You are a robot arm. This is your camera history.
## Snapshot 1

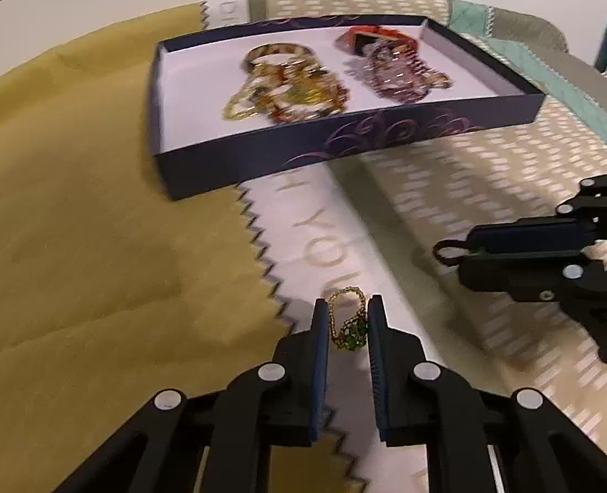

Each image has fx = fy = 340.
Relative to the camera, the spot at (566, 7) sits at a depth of 0.406 m.
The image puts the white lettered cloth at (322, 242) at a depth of 0.157 m.
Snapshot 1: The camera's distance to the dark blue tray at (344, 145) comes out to 0.184 m.
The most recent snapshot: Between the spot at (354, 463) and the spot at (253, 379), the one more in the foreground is the spot at (253, 379).
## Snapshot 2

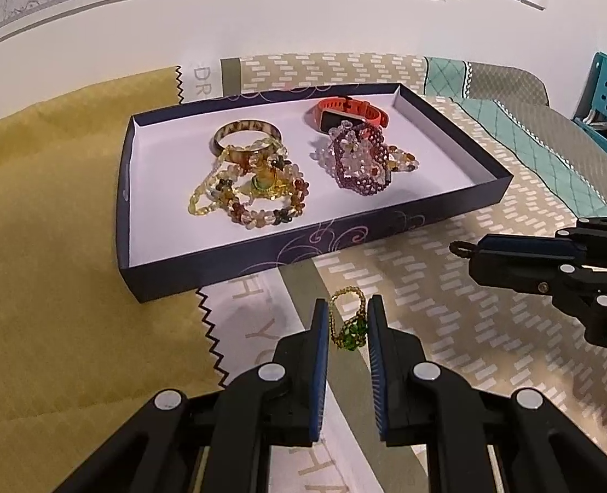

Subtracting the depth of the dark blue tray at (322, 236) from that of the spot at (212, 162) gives 0.069 m.
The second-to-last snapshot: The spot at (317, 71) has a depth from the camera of 0.226 m.
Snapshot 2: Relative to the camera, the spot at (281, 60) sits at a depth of 0.354 m.
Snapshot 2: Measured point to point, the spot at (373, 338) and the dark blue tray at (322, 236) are 0.106 m apart.
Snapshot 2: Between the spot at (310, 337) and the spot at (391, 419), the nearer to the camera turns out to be the spot at (391, 419).
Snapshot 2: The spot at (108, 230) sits 0.218 m from the camera.
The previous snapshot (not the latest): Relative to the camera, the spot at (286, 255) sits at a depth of 0.152 m.
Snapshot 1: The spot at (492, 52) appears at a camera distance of 0.320 m.
